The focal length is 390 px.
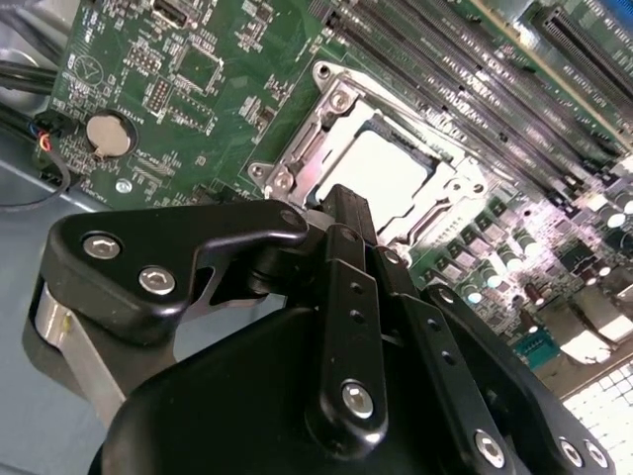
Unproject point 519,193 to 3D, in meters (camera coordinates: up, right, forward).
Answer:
(0.021, 0.103, 0.195)

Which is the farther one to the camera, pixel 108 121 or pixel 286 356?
pixel 108 121

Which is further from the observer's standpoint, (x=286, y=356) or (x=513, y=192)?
(x=513, y=192)

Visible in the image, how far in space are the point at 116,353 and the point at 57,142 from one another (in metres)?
0.163

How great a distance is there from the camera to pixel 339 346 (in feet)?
0.236

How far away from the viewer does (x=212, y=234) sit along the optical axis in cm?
9.2

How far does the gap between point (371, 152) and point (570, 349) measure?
0.154m

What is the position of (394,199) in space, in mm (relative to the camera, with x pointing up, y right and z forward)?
(18, 38, 190)

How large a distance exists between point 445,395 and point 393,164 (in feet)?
0.414

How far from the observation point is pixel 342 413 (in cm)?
5.9

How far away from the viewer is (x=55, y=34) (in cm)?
17.7

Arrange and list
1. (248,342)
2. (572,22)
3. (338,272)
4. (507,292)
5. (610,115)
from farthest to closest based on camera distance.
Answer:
(507,292) → (610,115) → (572,22) → (338,272) → (248,342)

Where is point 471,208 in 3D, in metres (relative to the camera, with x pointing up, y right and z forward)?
(0.014, 0.080, 0.200)

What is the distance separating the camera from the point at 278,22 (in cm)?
15.9

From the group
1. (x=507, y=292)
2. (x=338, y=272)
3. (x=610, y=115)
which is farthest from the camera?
(x=507, y=292)

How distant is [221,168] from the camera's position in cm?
19.3

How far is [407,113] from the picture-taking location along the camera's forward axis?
174 millimetres

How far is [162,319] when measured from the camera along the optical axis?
6.9 cm

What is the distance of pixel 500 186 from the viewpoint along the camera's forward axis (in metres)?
0.194

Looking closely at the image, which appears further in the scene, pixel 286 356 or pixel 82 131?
pixel 82 131

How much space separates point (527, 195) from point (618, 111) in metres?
0.051

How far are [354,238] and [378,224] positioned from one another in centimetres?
8.0

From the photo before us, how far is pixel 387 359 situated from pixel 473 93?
5.22 inches
